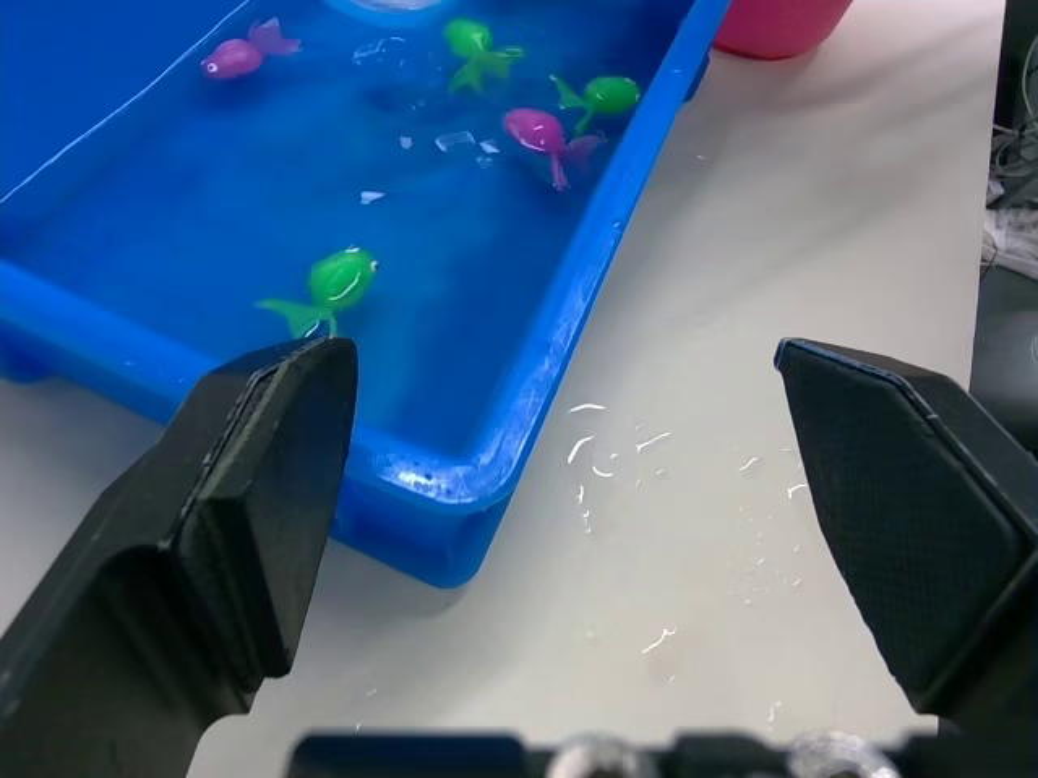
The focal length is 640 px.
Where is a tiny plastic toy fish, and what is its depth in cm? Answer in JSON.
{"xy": [610, 96], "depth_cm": 26.0}
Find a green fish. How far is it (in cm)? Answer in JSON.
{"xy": [341, 279], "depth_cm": 20.3}
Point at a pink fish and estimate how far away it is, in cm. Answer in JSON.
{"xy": [235, 57], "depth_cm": 23.8}
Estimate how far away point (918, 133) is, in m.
0.326
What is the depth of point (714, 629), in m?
0.184
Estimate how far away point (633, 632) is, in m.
0.181
